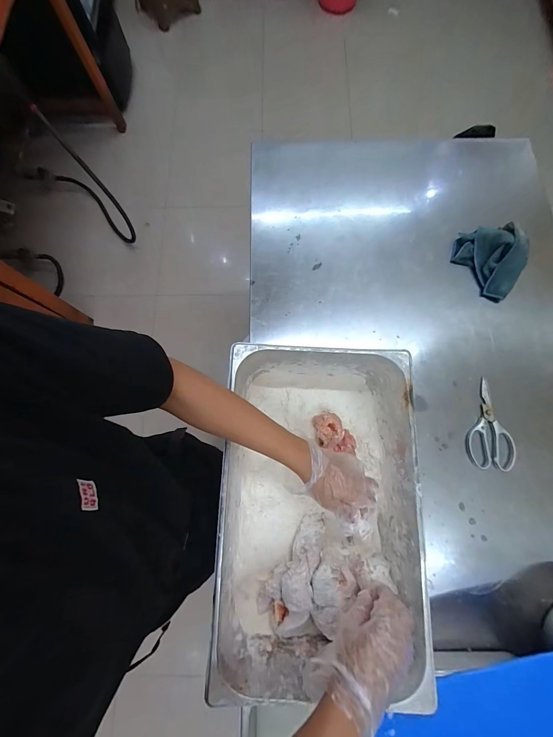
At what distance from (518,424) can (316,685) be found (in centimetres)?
61.5

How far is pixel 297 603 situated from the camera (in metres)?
0.47

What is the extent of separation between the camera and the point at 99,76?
4.081 feet

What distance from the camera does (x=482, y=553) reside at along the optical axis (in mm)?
563

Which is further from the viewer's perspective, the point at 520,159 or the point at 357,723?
the point at 520,159

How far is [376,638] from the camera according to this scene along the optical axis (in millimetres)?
363

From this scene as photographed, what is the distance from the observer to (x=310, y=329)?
2.251 ft

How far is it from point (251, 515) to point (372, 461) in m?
0.27

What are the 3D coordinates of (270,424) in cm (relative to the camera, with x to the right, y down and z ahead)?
(-0.8, 8.4, 42.3)

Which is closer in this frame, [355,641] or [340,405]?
[355,641]

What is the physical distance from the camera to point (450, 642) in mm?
527

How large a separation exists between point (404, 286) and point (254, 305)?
1.256ft

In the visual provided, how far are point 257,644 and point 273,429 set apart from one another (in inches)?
15.05

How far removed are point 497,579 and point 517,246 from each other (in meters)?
0.71

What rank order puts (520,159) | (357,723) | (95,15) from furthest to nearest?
(95,15) → (520,159) → (357,723)

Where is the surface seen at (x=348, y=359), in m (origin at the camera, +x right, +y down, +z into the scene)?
(0.137, -0.018, 0.532)

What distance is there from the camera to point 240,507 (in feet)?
1.83

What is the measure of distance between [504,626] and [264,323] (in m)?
0.77

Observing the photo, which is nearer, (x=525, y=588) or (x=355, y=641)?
(x=355, y=641)

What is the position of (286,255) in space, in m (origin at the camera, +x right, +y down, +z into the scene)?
(0.027, -0.291, 0.721)

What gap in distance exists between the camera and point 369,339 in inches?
26.49

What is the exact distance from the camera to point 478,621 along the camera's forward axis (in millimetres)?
532

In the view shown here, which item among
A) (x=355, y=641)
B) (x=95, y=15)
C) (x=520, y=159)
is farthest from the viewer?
(x=95, y=15)
